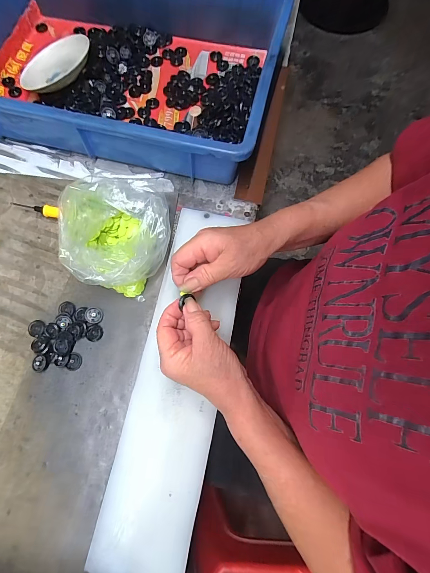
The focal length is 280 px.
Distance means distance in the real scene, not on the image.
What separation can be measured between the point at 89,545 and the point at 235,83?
0.606 m

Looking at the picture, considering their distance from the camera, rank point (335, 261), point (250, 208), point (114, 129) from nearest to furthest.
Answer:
point (335, 261)
point (114, 129)
point (250, 208)

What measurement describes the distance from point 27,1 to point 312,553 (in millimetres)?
817

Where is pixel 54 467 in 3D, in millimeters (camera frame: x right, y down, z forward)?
(-171, 191, 271)

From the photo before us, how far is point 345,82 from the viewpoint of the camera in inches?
51.69

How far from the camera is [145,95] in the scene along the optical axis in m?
0.436

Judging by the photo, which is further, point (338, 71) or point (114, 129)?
point (338, 71)

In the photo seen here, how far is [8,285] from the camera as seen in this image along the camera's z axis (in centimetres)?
33.1

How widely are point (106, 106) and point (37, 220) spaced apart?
19.7cm

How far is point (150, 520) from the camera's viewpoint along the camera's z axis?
0.260 meters

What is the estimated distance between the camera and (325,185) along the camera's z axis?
46.20 inches

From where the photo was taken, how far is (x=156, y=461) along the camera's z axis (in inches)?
10.97

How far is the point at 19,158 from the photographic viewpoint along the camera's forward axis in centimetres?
39.3

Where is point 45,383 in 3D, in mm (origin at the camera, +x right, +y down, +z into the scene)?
(-196, 111, 299)

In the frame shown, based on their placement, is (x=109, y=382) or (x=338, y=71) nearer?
(x=109, y=382)

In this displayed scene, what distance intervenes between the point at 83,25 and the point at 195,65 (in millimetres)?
205

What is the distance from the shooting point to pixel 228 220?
379 mm

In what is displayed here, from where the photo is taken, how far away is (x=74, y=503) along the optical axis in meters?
0.262

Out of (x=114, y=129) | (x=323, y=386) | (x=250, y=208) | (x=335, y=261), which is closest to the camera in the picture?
(x=323, y=386)

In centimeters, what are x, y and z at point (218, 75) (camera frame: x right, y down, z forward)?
(-0.2, -31.8, 45.4)

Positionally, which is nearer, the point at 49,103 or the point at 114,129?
the point at 114,129

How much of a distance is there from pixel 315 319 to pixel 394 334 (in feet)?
0.216

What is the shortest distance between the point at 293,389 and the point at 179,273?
0.494ft
